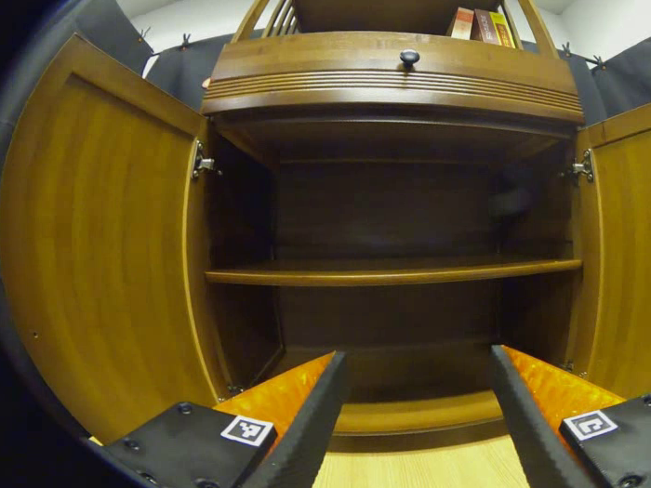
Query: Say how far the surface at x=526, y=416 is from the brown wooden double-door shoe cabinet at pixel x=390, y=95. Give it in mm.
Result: 396mm
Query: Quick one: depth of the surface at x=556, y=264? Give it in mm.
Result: 324mm
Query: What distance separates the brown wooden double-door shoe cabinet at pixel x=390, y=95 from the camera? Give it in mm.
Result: 336mm
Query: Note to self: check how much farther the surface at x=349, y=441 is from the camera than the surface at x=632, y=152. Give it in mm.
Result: 206mm
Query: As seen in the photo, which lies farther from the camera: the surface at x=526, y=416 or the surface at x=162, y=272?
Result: the surface at x=162, y=272
